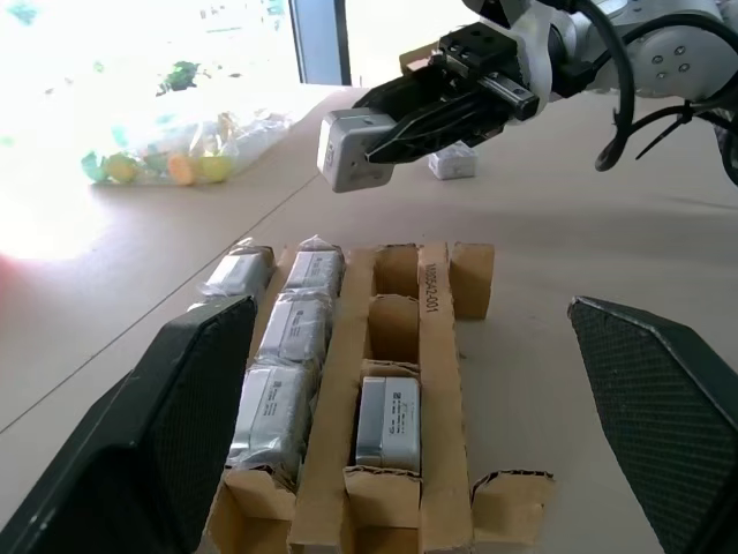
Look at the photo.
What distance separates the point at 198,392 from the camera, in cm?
approximately 6.9 cm
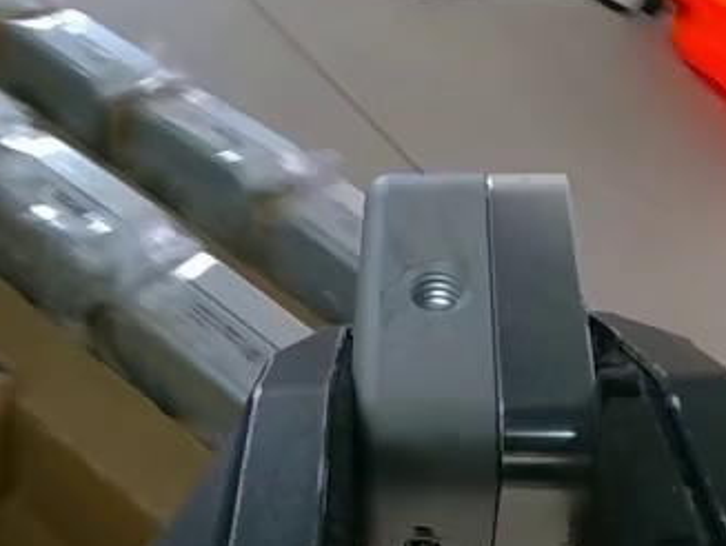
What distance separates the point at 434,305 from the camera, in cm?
approximately 8.6 cm
